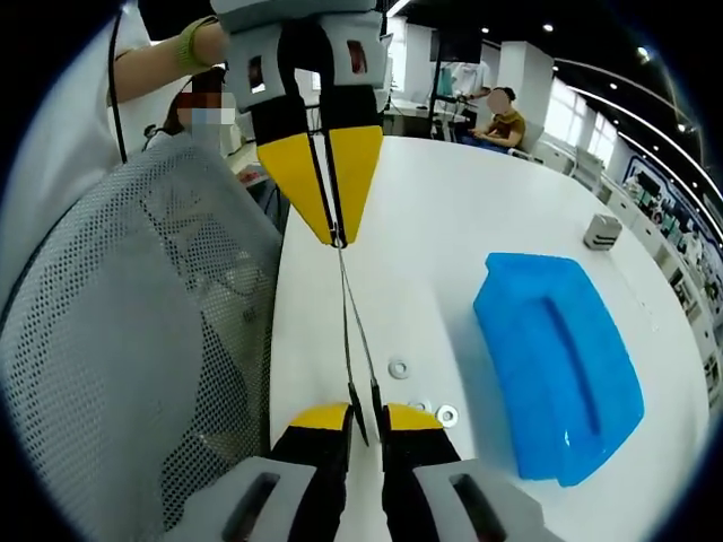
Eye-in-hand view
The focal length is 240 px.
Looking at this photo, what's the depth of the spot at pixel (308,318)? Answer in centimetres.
17.8
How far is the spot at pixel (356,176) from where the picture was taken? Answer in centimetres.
8.4
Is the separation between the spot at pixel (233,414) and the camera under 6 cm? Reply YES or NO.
NO.
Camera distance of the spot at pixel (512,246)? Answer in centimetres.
25.6
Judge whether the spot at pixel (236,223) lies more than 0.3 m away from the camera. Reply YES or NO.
NO.
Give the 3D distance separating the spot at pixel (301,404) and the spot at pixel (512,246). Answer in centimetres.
28.5
